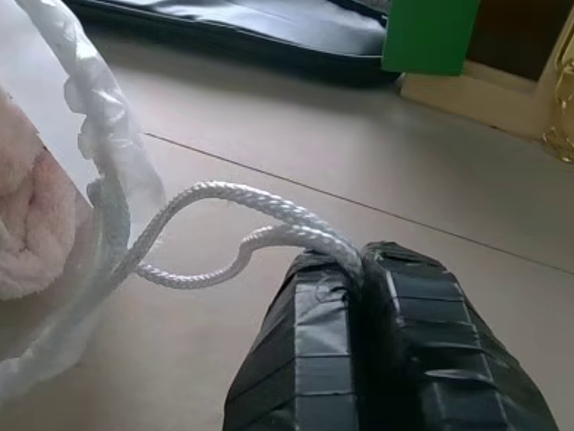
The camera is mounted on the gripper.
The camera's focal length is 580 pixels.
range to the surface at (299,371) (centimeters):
6.2
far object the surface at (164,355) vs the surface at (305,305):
surface at (164,355)
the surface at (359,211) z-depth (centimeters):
29.1
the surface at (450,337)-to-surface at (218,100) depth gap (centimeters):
28.0
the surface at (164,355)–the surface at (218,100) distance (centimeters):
19.4
